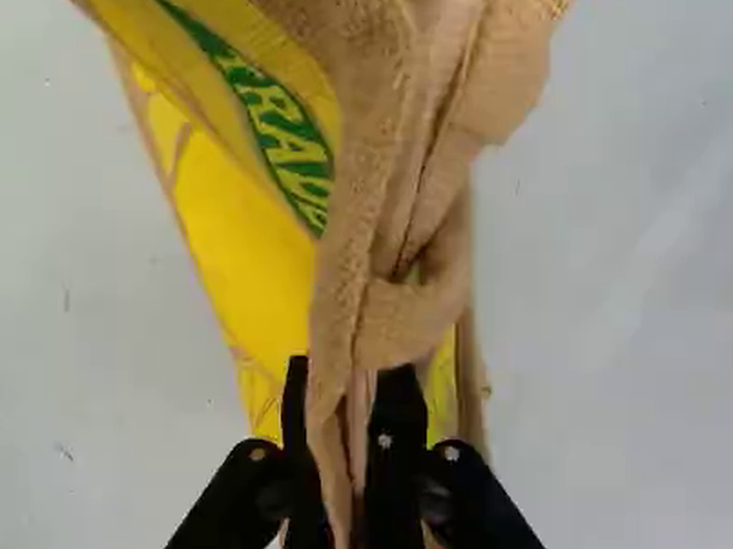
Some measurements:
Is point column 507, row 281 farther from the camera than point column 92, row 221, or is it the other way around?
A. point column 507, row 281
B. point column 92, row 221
A
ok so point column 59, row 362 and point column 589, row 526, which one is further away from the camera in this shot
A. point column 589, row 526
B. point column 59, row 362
A
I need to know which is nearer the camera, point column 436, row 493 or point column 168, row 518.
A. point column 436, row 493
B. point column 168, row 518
A
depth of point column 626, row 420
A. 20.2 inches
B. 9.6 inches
A
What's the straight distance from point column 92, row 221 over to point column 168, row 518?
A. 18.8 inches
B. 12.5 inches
B
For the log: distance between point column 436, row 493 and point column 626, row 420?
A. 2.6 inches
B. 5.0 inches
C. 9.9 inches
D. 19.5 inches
D
